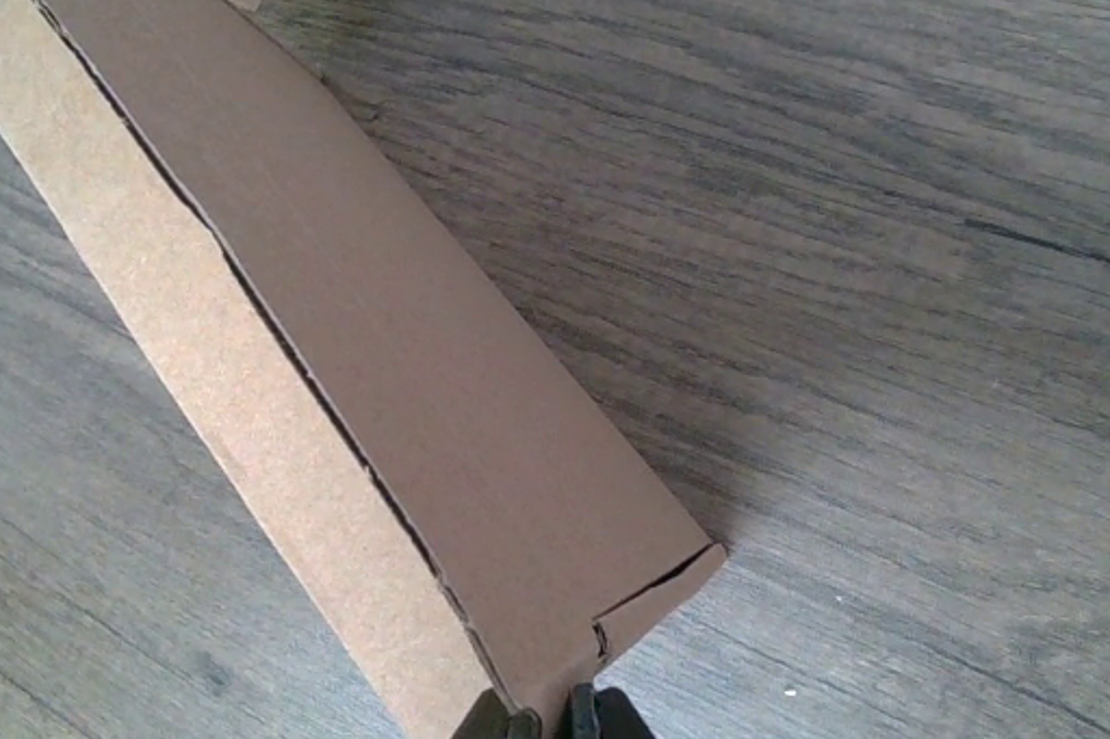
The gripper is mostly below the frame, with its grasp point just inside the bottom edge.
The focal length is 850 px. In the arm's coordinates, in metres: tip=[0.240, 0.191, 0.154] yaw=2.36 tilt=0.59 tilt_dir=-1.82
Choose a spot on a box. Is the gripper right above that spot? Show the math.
Box: pixel (92, 83)
Going straight down, the gripper lands at: (720, 589)
Error right in the image ≈ -0.079 m
Error up in the image ≈ 0.091 m
Image right, in the arm's axes = (cos(yaw), sin(yaw)) = (cos(2.36), sin(2.36)) = (-0.710, 0.704)
Image up, in the arm's axes = (-sin(yaw), cos(yaw)) = (-0.704, -0.710)
Move = error right * image right + error up * image up = -0.079 * (-0.710, 0.704) + 0.091 * (-0.704, -0.710) = (-0.008, -0.120) m
New position = tip + move = (0.240, 0.191) + (-0.008, -0.120) = (0.232, 0.071) m
Distance to move = sqrt((-0.008)^2 + (-0.120)^2) = 0.120 m
Lined up (within 0.02 m)? 0.120 >= 0.02, so no
